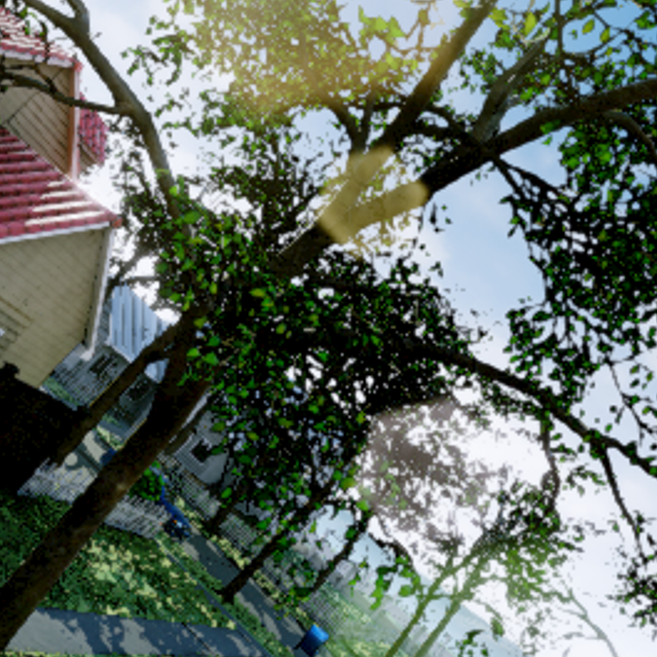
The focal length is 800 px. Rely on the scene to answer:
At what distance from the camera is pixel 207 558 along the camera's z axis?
32.7m

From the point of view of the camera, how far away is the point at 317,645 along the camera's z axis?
27.4m

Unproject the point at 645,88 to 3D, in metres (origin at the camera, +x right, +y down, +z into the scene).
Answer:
(3.27, -2.47, 7.87)

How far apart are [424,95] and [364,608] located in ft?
183

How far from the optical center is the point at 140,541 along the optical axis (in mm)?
24930

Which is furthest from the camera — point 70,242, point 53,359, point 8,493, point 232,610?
point 232,610

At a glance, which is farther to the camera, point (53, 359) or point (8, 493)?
point (53, 359)

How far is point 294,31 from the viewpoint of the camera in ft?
35.0

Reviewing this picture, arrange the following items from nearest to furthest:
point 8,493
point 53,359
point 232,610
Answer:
1. point 8,493
2. point 53,359
3. point 232,610

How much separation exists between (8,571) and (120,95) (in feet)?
33.3

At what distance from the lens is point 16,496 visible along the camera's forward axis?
19161 millimetres

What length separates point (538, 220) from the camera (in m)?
8.97

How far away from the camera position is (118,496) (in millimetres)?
9300

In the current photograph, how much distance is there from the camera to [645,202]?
7603mm

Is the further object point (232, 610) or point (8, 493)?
point (232, 610)

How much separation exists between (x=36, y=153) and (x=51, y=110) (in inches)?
89.7

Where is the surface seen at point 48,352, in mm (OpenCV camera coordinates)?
(-7889, 640, 23577)

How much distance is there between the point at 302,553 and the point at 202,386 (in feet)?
181

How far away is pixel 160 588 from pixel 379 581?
18234 mm

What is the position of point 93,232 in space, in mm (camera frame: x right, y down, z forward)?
(-6251, -2623, 22133)

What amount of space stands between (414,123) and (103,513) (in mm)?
5631

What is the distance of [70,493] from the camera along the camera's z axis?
2343cm
